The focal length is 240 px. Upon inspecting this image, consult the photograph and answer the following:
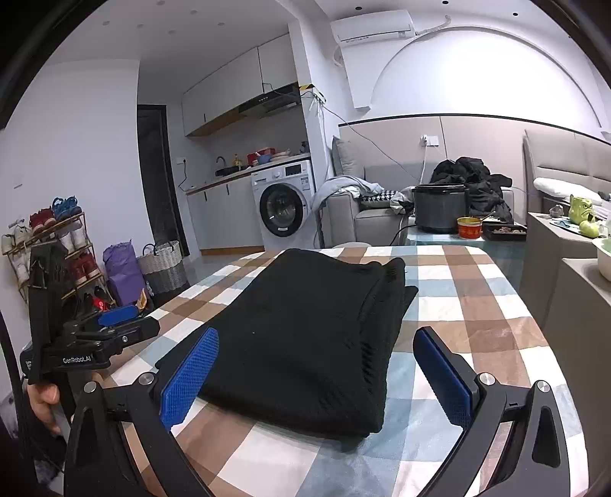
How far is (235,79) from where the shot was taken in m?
2.076

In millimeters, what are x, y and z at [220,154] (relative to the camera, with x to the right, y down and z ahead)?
(-1278, -1458, 2779)

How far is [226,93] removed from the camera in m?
2.174

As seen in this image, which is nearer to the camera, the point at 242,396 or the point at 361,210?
the point at 242,396

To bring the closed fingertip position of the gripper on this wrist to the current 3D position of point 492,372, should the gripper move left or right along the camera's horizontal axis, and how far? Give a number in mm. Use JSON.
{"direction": "right", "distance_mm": 199}

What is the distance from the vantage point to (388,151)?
215.1 cm

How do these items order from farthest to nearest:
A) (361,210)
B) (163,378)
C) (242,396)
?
(361,210) → (242,396) → (163,378)

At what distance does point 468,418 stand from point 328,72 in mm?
2845

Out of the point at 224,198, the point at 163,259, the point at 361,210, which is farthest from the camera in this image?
the point at 224,198

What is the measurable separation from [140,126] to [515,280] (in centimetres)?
392.6

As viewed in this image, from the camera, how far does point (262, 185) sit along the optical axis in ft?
7.369

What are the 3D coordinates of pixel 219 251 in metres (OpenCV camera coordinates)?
(-1.239, -0.137, 2.918)

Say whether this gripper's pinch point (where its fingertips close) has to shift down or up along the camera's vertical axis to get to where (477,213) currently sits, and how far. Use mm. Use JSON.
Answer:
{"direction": "up", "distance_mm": 320}

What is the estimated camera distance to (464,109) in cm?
170.0

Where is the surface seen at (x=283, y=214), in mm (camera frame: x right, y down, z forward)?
(-308, -476, 2322)

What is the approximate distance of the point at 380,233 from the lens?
178.4cm

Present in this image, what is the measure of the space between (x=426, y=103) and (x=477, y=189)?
4.551 ft

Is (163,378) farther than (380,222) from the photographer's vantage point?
No

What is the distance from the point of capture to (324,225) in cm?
215.0

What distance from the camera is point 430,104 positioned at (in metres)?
1.836

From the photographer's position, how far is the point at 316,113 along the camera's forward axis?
1.844 metres

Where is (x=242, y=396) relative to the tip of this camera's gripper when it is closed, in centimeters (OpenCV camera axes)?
(-7.4, 9.9, 7.3)

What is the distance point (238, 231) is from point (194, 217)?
79.7cm

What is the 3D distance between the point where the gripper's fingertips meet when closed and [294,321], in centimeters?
21.7

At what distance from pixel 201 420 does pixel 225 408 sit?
3.3 centimetres

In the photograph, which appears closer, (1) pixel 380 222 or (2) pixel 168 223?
(1) pixel 380 222

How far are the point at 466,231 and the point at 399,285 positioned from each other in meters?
0.802
